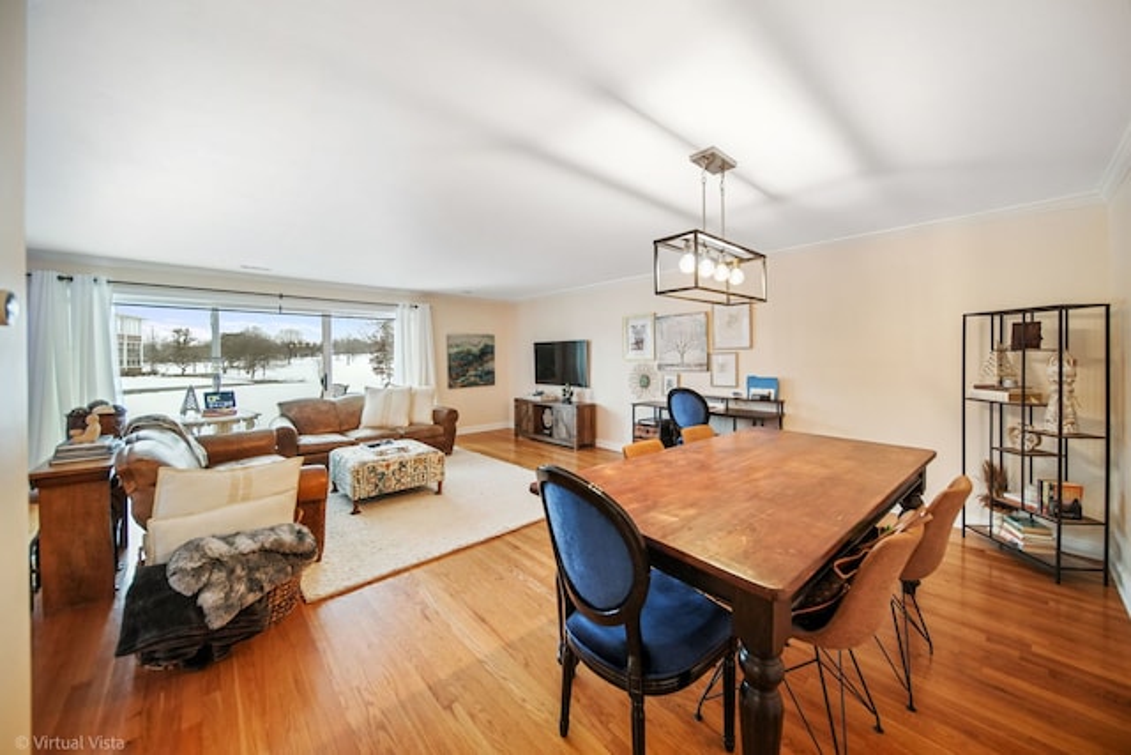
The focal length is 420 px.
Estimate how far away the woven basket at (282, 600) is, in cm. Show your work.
Endpoints: (301, 589), (267, 623)
True span ≈ 23.5 cm
Apparent span = √((301 − 267)² + (623 − 589)²) = 48 px
Depth = focal length × true span ÷ apparent span = 420 × 23.5 ÷ 48 = 205.6 cm
